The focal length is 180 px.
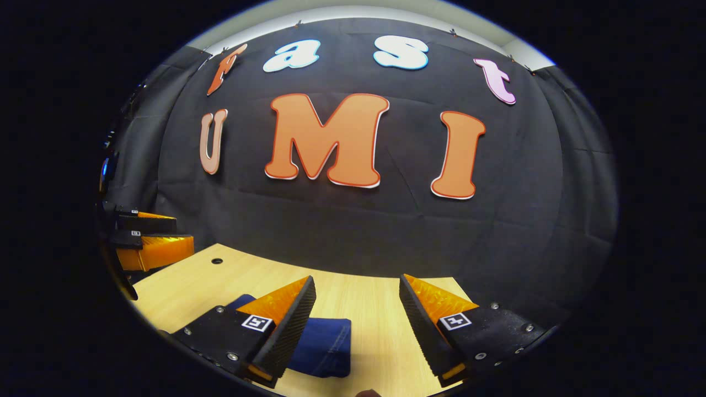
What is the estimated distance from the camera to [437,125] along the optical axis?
471mm

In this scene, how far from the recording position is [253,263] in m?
0.652

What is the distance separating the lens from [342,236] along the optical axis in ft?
2.037

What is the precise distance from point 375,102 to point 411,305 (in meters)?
0.571

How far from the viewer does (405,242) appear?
0.605 m

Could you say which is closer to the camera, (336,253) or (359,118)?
(359,118)

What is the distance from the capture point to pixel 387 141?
50.4 centimetres

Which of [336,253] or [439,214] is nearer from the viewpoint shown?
[439,214]

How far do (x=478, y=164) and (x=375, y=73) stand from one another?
1.660 ft

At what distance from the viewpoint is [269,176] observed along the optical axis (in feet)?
1.862

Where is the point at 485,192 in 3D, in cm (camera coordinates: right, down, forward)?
(48.0, -4.5, 51.9)

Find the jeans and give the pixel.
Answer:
(323, 348)

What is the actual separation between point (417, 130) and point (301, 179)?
415mm

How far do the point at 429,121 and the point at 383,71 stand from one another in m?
0.270

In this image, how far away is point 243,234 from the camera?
26.62 inches

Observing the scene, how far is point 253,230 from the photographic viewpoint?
658 millimetres

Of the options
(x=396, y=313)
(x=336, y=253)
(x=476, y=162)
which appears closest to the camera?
(x=396, y=313)

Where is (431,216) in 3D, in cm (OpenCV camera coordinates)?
(26.7, 4.9, 56.6)
